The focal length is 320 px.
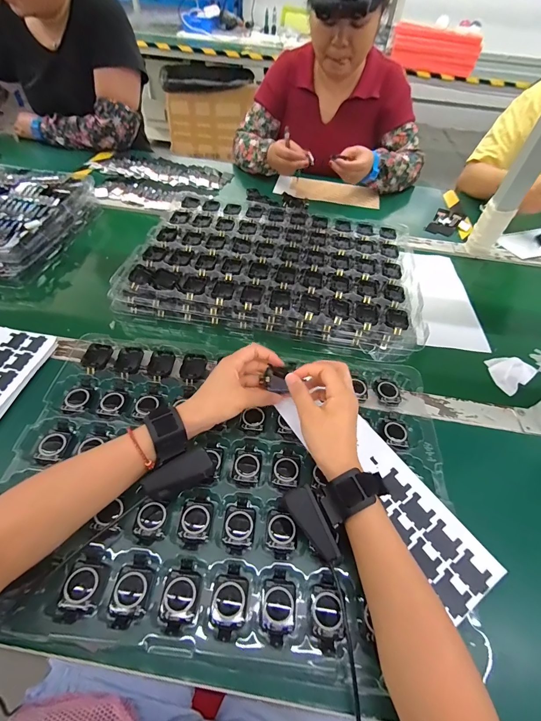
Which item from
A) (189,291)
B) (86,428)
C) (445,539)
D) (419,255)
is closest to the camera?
(445,539)

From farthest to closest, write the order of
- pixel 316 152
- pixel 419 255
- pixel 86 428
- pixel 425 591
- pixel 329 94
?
pixel 316 152
pixel 329 94
pixel 419 255
pixel 86 428
pixel 425 591

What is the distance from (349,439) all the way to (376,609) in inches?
5.55

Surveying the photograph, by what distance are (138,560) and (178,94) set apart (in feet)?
8.59

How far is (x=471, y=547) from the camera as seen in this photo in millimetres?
328

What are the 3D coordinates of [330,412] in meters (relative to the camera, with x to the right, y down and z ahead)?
(0.061, 0.053, 0.330)

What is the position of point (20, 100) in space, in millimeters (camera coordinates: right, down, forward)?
(-766, -795, 994)

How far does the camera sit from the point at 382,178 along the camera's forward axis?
83.9cm

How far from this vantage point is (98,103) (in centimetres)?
87.5

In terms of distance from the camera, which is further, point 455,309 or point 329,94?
point 329,94

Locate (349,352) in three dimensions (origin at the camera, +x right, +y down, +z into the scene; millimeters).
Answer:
(126, -13, 520)

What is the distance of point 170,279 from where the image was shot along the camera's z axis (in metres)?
0.53

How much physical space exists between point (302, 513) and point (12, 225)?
665 mm

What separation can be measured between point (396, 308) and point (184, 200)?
48.3cm

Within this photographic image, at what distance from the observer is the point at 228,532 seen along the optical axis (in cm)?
33.8

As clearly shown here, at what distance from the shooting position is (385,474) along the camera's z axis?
37.6cm

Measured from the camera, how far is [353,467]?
0.31m

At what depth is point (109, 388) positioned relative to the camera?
0.43 meters

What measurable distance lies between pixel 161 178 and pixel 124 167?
4.40 inches

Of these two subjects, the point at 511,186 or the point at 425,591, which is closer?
the point at 425,591

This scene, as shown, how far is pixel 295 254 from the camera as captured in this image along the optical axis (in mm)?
601

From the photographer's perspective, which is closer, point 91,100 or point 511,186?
point 511,186

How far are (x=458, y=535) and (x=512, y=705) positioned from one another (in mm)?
351
